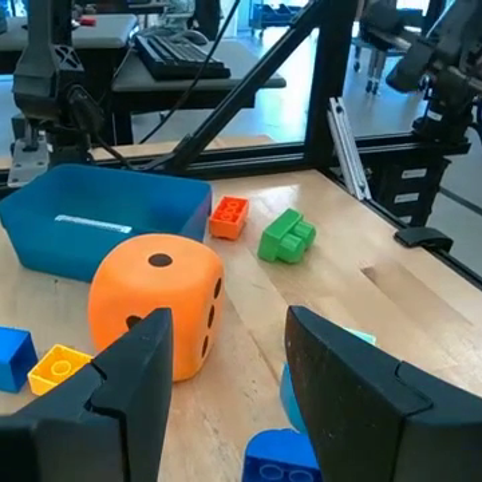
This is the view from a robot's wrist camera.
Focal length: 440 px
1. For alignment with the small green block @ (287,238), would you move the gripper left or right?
Right.
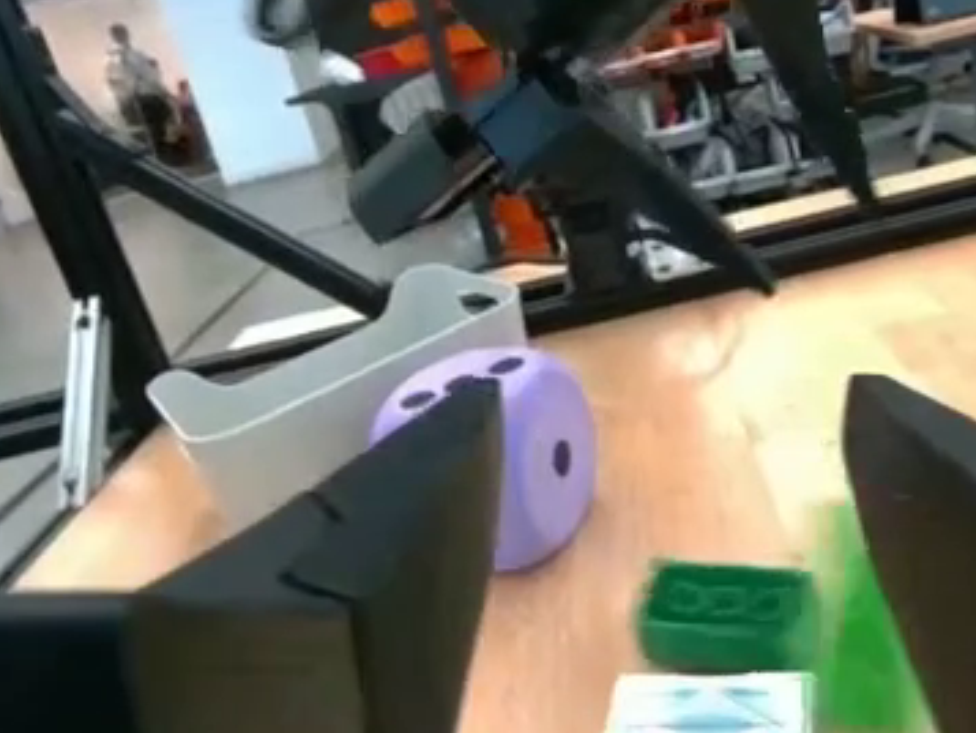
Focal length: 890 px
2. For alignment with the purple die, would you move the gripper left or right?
Left.
